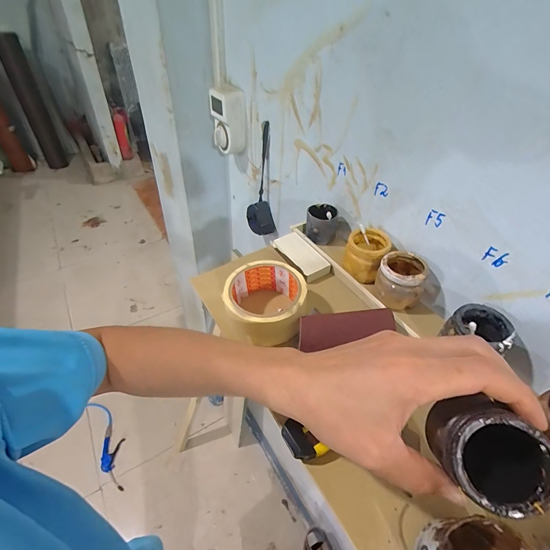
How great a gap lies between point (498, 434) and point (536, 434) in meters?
0.040

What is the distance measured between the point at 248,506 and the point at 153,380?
131.9 centimetres

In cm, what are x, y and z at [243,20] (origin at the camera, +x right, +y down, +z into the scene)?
(-6.5, -52.2, 61.9)

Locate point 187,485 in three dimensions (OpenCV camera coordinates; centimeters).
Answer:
(-38.6, 93.2, 133.3)

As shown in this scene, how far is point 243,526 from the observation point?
123.6 centimetres

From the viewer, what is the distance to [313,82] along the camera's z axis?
436 mm

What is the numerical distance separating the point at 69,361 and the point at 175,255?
1083 millimetres

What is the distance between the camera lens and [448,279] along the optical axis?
1.183 feet

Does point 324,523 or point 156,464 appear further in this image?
point 156,464

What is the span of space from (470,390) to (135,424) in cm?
163.8

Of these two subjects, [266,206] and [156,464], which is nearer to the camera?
[266,206]

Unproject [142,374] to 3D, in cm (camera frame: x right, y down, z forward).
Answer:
(-13.3, 10.0, 30.4)

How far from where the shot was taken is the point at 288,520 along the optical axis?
1.234m

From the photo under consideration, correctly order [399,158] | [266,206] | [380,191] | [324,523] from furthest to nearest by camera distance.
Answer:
[324,523] → [266,206] → [380,191] → [399,158]

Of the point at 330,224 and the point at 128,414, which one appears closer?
the point at 330,224

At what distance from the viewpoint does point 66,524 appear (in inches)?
9.99

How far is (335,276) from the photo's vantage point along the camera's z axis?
42.6cm

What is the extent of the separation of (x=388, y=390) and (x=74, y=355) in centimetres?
27.8

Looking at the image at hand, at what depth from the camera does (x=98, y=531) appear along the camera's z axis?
294 millimetres

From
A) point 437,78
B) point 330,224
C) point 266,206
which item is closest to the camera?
point 437,78

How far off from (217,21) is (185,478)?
1618mm

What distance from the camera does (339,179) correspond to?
1.498 feet

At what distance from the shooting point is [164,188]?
0.997 metres
